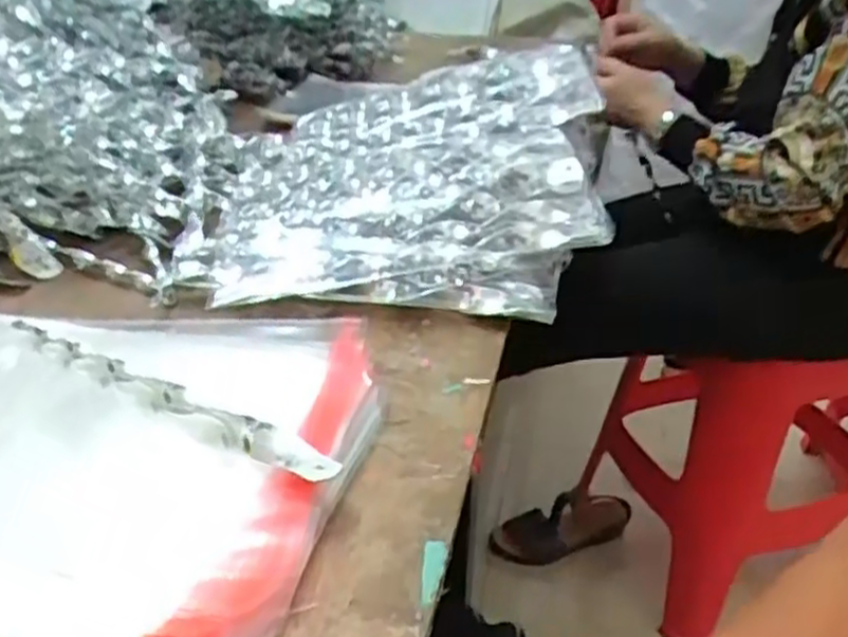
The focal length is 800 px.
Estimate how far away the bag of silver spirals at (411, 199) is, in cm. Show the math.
Edge pixels: (215, 231), (614, 231)
Physical size ≈ 34.4 cm
Apparent size = 614 − 215 = 399 px
Distance from the camera = focal length × physical size ÷ apparent size = 800 × 34.4 ÷ 399 = 69.0 cm
